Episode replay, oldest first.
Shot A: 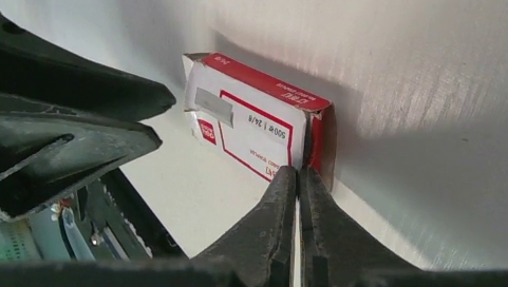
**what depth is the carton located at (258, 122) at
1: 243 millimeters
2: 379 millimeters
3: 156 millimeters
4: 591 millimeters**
3

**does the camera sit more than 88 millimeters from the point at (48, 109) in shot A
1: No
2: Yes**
2

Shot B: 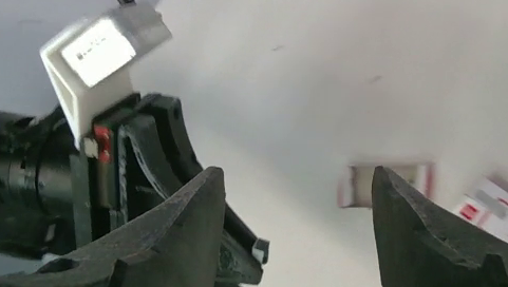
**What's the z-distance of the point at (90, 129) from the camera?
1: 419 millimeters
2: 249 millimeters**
2

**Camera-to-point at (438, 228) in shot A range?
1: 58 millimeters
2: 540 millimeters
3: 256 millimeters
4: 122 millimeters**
4

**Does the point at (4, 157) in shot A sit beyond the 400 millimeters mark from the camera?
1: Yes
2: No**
2

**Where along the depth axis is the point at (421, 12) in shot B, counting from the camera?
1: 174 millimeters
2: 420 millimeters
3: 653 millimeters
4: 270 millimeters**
2

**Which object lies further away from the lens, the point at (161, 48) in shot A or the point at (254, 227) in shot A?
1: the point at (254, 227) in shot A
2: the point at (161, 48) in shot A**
2

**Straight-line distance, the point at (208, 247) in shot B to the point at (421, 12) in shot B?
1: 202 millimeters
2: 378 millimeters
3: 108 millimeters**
2

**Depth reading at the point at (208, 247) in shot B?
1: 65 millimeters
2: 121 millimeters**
2

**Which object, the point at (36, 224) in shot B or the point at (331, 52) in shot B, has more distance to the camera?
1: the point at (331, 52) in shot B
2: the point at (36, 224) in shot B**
1

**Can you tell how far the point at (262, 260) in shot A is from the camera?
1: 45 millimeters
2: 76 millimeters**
2

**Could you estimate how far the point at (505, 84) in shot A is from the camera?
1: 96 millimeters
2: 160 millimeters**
1

